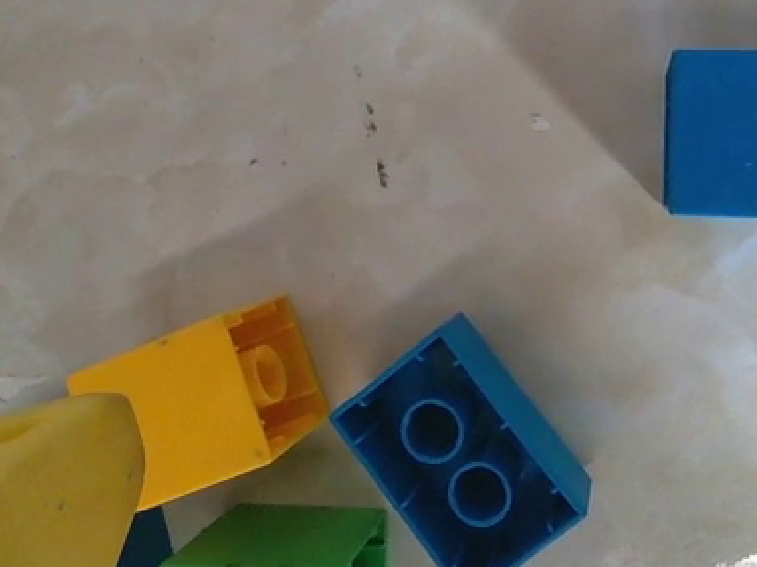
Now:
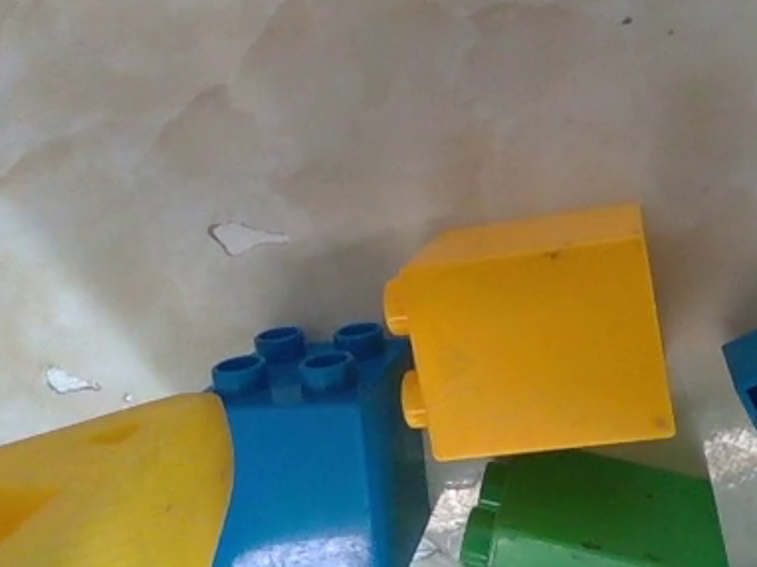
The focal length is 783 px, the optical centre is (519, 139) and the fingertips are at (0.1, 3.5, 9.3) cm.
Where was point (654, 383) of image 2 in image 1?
[250, 424]
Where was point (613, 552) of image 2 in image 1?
out of view
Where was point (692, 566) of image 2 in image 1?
[315, 565]
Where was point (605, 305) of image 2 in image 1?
[205, 371]
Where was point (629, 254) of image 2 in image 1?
[215, 330]
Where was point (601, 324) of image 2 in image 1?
[205, 386]
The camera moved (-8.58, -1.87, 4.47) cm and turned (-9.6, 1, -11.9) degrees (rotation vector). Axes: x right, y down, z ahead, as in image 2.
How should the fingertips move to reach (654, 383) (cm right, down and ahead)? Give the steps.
In image 1: (250, 424)
Lens distortion: small
Corrected for the turn = (250, 424) rotated by (9.6, -1, 11.9) degrees = (207, 225)
Disparity in x = 207 − 654 = -447 px
Pixels from centre = 207 − 519 = -312 px
Depth = (focal length × move right − pixels from centre × move ahead) ÷ disparity = (783 × (-8.58) − (-312) × 4.47) ÷ (-447) = (-6718.14 − (-1394.64)) ÷ (-447) = -5323.5 ÷ (-447) = 11.9 cm
Right of the camera = (x − centre x) × depth ÷ focal length = (654 − 519) × 11.9 ÷ 783 = 2.1 cm
Down from the camera = (y − centre y) × depth ÷ focal length = (383 − 139) × 11.9 ÷ 783 = 3.7 cm
From the fingertips = (right, down, depth) − fingertips = (2.1, 3.7, 11.9) − (0.1, 3.5, 9.3) = (2.0, 0.2, 2.6) cm
Between the fingers? no
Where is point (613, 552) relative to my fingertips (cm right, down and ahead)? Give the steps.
In image 1: out of view, so can't triangulate
Depth by eye ≈ 12.2 cm
Right of the camera = (x − centre x) × depth ÷ focal length = (613 − 519) × 12.2 ÷ 783 = 1.5 cm
Down from the camera = (y − centre y) × depth ÷ focal length = (552 − 139) × 12.2 ÷ 783 = 6.4 cm
From the fingertips = (right, down, depth) − fingertips = (1.5, 6.4, 12.2) − (0.1, 3.5, 9.3) = (1.4, 2.9, 2.9) cm
Between the fingers? no
